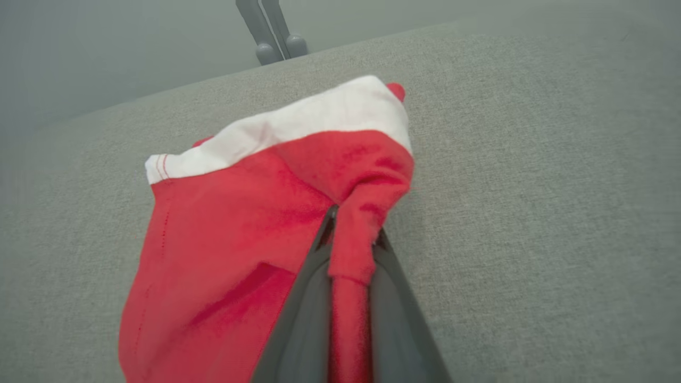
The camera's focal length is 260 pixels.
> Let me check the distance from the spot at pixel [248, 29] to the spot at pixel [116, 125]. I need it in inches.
13.7 inches.
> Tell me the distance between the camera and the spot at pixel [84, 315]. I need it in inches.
6.9 inches.
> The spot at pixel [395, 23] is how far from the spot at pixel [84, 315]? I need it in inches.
24.6 inches.
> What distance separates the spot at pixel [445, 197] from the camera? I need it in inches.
6.7 inches.
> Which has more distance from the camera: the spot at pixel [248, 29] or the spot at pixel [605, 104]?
The spot at pixel [248, 29].
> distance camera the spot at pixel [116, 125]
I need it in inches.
11.2 inches.
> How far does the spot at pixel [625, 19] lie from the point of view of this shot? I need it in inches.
9.4 inches.
